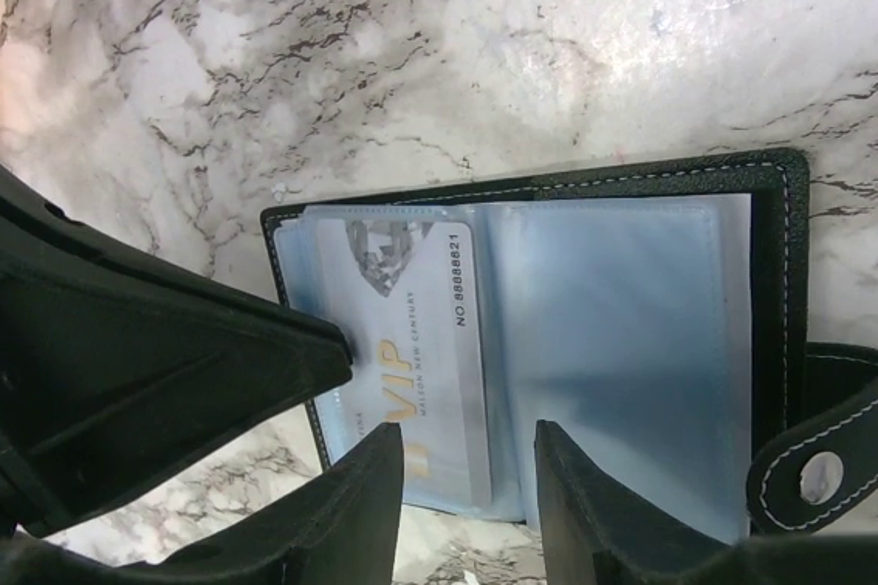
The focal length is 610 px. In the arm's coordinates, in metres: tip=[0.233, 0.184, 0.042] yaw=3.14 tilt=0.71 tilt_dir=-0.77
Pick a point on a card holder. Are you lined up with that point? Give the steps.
Card holder: pixel (795, 375)
Where the gripper would land if lowered vertically: (511, 399)
Error right in the image ≈ 0.067 m
Error up in the image ≈ 0.022 m
Image right, in the arm's axes = (cos(yaw), sin(yaw)) = (cos(3.14), sin(3.14)) = (-1.000, 0.002)
Image up, in the arm's axes = (-sin(yaw), cos(yaw)) = (-0.002, -1.000)
Move = error right · image right + error up · image up = 0.067 · (-1.000, 0.002) + 0.022 · (-0.002, -1.000) = (-0.067, -0.022) m
Target = tip + move = (0.233, 0.184) + (-0.067, -0.022) = (0.166, 0.162) m
Distance to move = √((-0.067)² + (-0.022)²) = 0.071 m
Lined up (within 0.02 m)? 0.071 ≥ 0.02, so no
